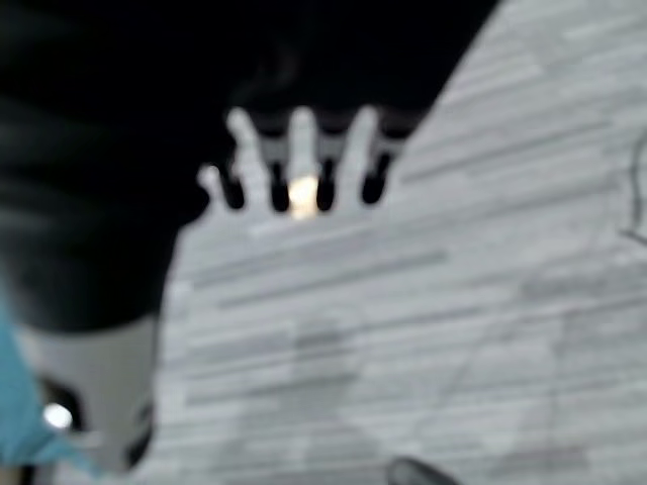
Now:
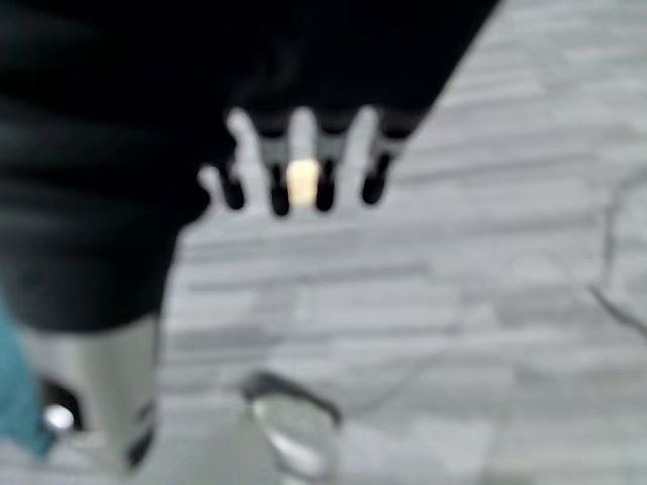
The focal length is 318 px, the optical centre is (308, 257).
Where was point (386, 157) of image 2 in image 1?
on the gripper
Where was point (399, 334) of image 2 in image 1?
[425, 323]
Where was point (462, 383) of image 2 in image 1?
[495, 365]
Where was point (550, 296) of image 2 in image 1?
[578, 267]
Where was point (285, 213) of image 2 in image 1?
moved
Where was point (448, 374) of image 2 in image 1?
[479, 357]
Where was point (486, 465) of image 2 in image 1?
[532, 447]
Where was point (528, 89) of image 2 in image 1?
[526, 71]
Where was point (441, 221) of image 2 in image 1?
[454, 209]
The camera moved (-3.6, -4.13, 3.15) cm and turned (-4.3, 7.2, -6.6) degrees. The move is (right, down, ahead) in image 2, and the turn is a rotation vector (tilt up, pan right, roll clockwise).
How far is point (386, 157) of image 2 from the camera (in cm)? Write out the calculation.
Match in image 1: it moves with the camera, so can't triangulate
Depth ≈ 12.4 cm
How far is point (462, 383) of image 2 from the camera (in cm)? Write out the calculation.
Match in image 1: (495, 365)
Lens distortion: small
With the camera's turn undone = (495, 365) rotated by (4.3, -7.2, 6.6) degrees = (430, 350)
Disparity in y = 350 - 383 = -33 px
Pixels from centre = 350 - 257 = 93 px
Depth = (focal length * move down - pixels from centre * move ahead) / disparity = (318 * (-4.13) - 93 * 3.15) / (-33) = (-1313.34 - 292.95) / (-33) = -1606.29 / (-33) = 48.7 cm
